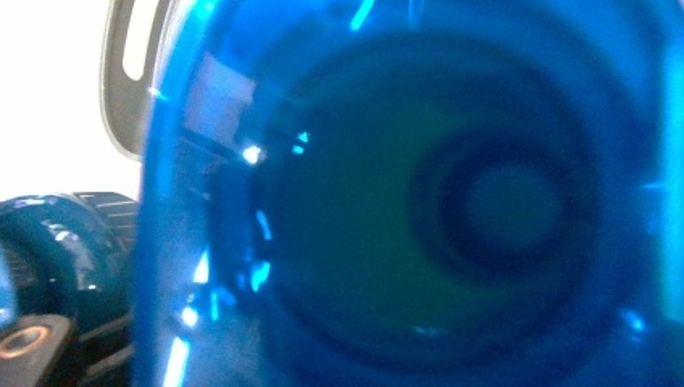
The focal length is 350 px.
- depth difference (the point at <4, 147> farther than the point at <116, 28>): 1.1in
- the point at <87, 41> distance to camera: 8.0in
- camera-to-point at <128, 55> distance: 7.2in
- measured depth of the point at <152, 33>: 7.5in
